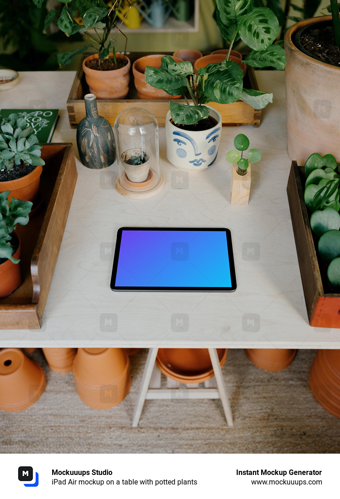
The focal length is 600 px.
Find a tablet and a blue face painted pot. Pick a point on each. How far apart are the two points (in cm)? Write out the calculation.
Tablet: at (173, 260), depth ≈ 122.7 cm
Blue face painted pot: at (193, 144), depth ≈ 134.6 cm
Difference in the image plane ≈ 26.0 cm
Depth difference = 134.6 − 122.7 = 11.9 cm
Straight-line distance = √(difference in the image plane² + depth difference²) = √(26.0² + 11.9²) = 28.6 cm
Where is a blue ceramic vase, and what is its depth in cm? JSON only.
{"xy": [94, 138], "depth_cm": 135.5}
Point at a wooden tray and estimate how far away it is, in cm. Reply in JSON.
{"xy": [155, 106], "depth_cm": 146.9}
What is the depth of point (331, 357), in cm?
148.7
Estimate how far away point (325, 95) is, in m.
1.235
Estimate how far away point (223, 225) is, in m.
1.290
